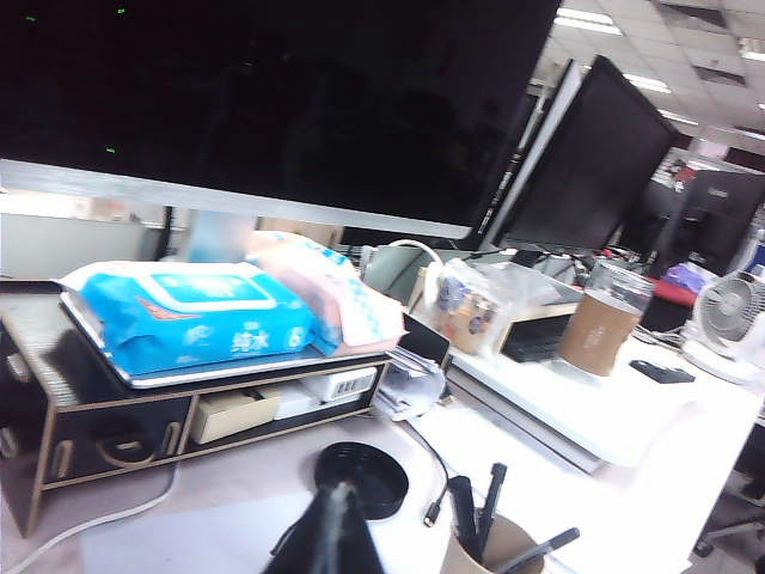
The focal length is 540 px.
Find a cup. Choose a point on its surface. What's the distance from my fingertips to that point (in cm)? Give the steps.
Where the fingertips would meet: pixel (339, 506), depth: about 9.5 cm
Cup: pixel (617, 295), depth: about 91.7 cm
Forward = object depth - fingertip depth = 91.7 - 9.5 = 82.2 cm
Right of the fingertips: about 38.8 cm
Down from the fingertips: about -2.5 cm
Distance = sqrt(forward^2 + right^2 + down^2) = sqrt(82.2^2 + 38.8^2 + (-2.5)^2) = 90.9 cm
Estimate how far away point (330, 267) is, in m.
0.600
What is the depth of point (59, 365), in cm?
39.8
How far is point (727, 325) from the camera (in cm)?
157.3
